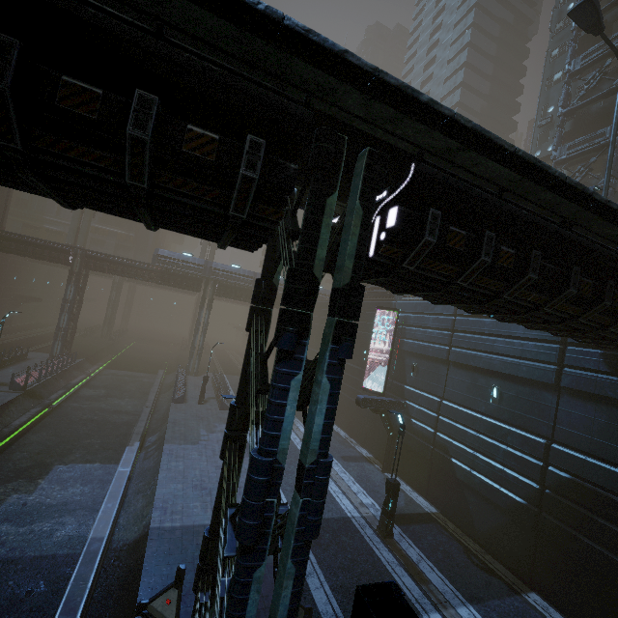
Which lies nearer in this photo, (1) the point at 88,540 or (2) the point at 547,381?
(1) the point at 88,540

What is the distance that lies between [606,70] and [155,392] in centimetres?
4829

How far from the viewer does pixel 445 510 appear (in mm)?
16984

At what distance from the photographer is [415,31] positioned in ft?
194

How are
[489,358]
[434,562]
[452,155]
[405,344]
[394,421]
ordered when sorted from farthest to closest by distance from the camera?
1. [405,344]
2. [394,421]
3. [489,358]
4. [434,562]
5. [452,155]

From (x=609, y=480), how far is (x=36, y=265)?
2769 inches

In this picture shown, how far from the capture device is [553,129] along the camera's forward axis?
28.6 metres

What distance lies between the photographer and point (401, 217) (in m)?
5.16

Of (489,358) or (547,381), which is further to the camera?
(489,358)

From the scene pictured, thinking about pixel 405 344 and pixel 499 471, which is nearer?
pixel 499 471

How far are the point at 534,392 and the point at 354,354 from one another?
52.4ft

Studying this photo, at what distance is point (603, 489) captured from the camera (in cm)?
1126

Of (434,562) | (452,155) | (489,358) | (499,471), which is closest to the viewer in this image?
(452,155)

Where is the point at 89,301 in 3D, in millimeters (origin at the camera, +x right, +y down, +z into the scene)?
(-53276, -1756, 74938)

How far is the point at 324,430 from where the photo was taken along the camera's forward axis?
5.16 meters

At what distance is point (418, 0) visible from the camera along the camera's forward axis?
196 ft

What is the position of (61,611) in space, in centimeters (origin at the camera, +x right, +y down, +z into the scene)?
(-694, 849, 866)

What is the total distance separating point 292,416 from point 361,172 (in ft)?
13.9

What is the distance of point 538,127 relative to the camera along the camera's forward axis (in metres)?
31.7

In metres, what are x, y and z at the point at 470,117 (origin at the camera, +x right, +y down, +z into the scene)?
(23.18, -27.47, 44.28)

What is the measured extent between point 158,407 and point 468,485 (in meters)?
24.3

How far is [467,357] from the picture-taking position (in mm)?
17359

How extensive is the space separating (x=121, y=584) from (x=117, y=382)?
26620 millimetres
